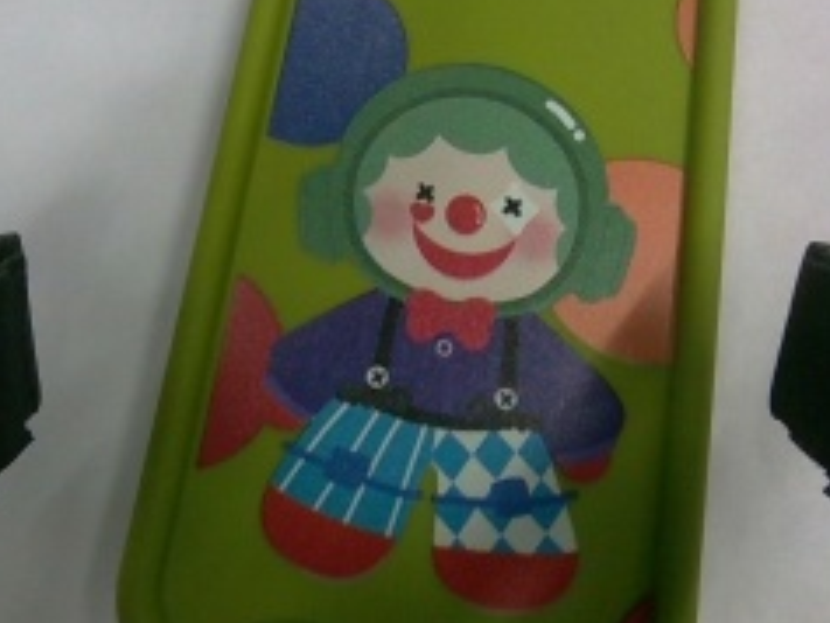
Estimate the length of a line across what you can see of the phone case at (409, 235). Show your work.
True size ≈ 7.5 cm
Edges: (206, 223), (719, 254)
Size in the image = √((719 - 206)² + (254 - 223)²) = 514 px
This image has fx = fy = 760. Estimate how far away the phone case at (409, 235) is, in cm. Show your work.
Depth = focal length · true size / size in the image = 760 · 7.5 / 514 = 11.1 cm
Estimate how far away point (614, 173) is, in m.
0.11
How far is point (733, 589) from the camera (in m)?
0.11
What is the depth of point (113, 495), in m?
0.12
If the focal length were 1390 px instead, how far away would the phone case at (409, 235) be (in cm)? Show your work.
Depth = focal length · true size / size in the image = 1390 · 7.5 / 514 = 20.3 cm
